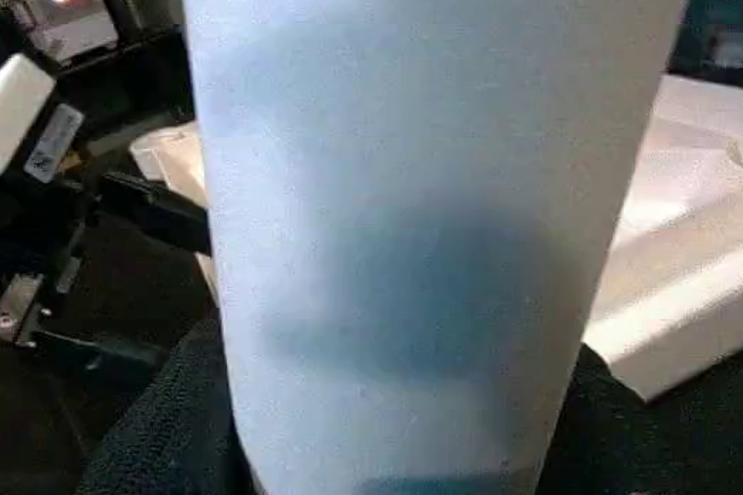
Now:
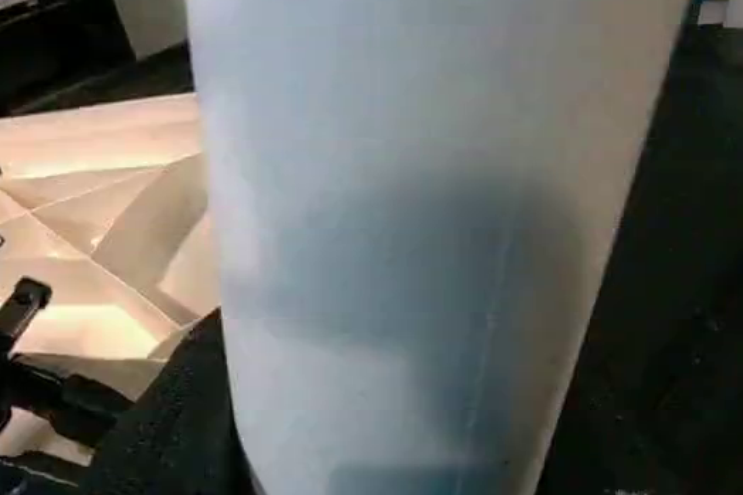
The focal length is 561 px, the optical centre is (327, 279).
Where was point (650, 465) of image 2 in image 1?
on the gripper
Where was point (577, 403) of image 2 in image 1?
on the gripper
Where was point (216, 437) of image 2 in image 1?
on the gripper
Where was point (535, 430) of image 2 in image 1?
on the gripper
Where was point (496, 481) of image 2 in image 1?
on the gripper
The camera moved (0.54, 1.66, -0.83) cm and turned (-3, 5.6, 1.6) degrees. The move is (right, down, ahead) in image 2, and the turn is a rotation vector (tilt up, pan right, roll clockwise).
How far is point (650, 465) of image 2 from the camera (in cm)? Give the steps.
Same point in image 1: it moves with the camera, so can't triangulate
Estimated depth ≈ 6.3 cm
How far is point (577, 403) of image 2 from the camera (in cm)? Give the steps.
Same point in image 1: it moves with the camera, so can't triangulate
Estimated depth ≈ 7.1 cm
